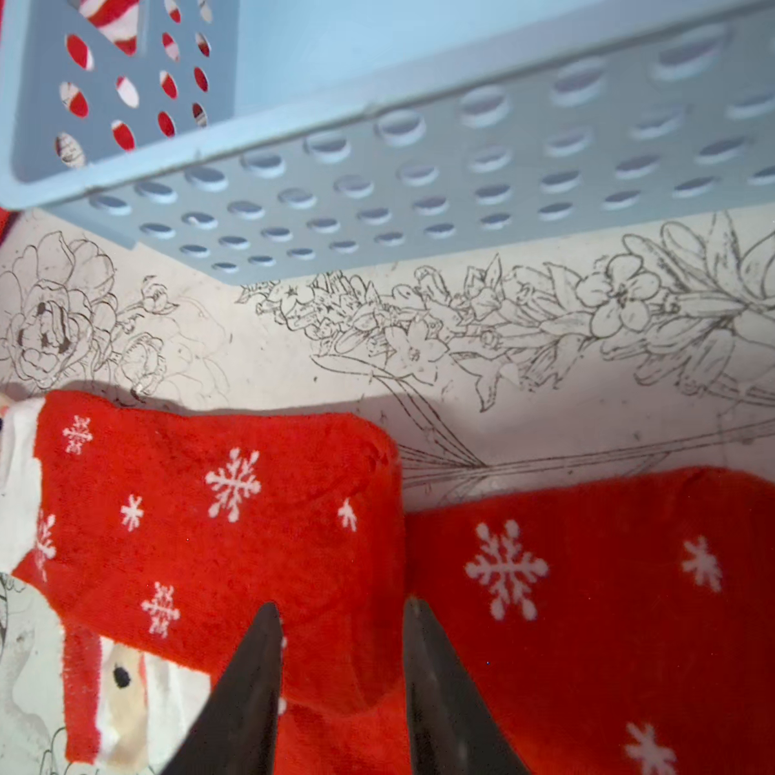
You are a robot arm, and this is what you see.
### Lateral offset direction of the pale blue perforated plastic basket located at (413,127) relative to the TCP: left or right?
Right

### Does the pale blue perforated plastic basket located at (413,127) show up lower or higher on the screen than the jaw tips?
Higher

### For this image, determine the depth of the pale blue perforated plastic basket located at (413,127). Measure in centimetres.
Around 8.3 centimeters

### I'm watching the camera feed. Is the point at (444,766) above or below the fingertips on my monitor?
Below

